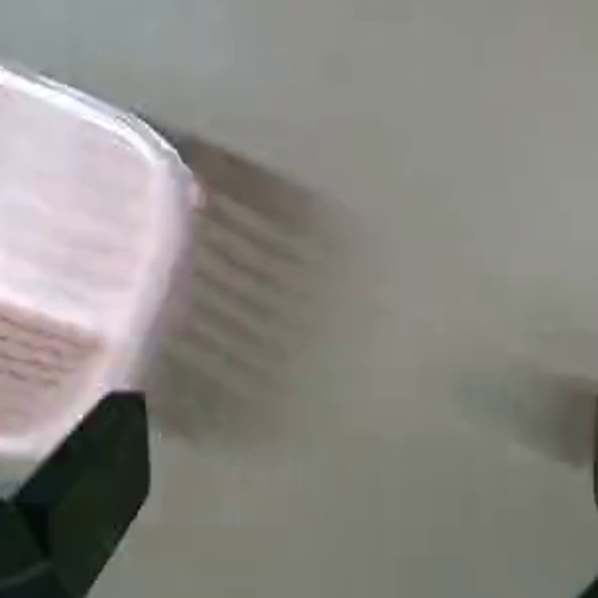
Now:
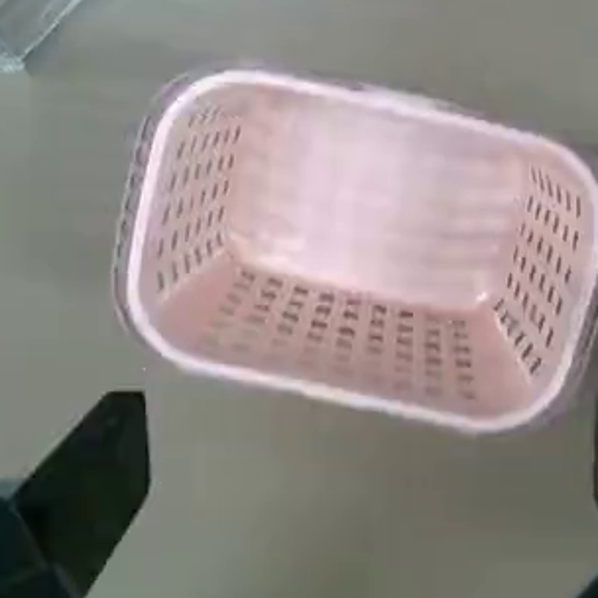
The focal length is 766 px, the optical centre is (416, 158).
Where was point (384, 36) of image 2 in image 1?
[72, 28]
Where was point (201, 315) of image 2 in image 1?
out of view
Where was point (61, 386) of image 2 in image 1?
out of view
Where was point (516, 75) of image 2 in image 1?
[208, 89]
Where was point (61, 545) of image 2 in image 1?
on the gripper
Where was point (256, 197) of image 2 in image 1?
out of view
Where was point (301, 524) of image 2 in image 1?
out of view
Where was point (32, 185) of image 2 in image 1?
out of view
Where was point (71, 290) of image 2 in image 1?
out of view
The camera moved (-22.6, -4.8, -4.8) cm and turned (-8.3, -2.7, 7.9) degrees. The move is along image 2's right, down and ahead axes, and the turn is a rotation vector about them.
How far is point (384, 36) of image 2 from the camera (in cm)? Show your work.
Same point in image 1: (72, 28)
Lens distortion: small
Without the rotation = (72, 28) rotated by (8.3, 2.7, -7.9) degrees = (82, -38)
Disparity in x = 82 − 384 = -302 px
Pixels from centre = 82 − 416 = -334 px
Depth = (focal length × move right − pixels from centre × move ahead) ÷ disparity = (766 × (-22.6) − (-334) × (-4.8)) ÷ (-302) = (-17311.6 − 1603.2) ÷ (-302) = -18914.8 ÷ (-302) = 62.6 cm
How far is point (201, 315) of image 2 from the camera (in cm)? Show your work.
Same point in image 1: out of view, so can't triangulate
Depth ≈ 52.7 cm
